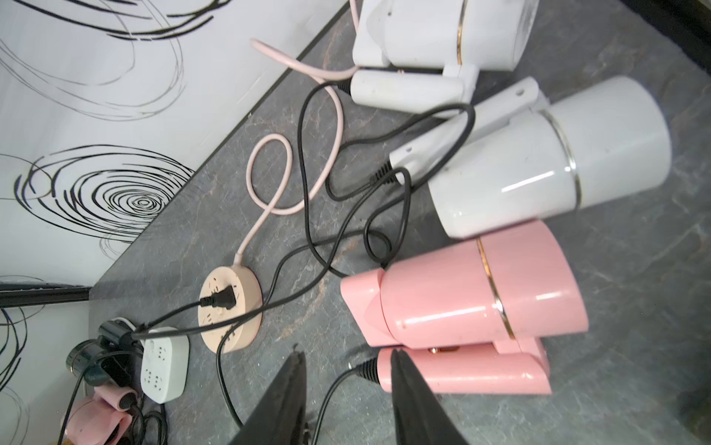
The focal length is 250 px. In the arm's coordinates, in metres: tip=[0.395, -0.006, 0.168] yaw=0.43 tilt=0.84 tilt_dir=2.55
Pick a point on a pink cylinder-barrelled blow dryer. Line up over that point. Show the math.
Pink cylinder-barrelled blow dryer: at (470, 302)
Going straight down, the gripper lands at: (418, 326)
Gap right in the picture ≈ 0.036 m
Gap up in the picture ≈ 0.018 m
Picture right, in the arm's axes = (cos(yaw), sin(yaw)) = (cos(0.43), sin(0.43)) = (0.909, 0.417)
Picture up, in the arm's axes = (-sin(yaw), cos(yaw)) = (-0.417, 0.909)
Move = gap right × picture right + gap up × picture up = 0.036 × (0.909, 0.417) + 0.018 × (-0.417, 0.909) = (0.025, 0.031) m
New position = tip + move = (0.395, -0.006) + (0.025, 0.031) = (0.420, 0.025) m
Distance to move = √(0.025² + 0.031²) = 0.040 m
Lined up before moving (within 0.02 m)? 0.040 ≥ 0.02, so no
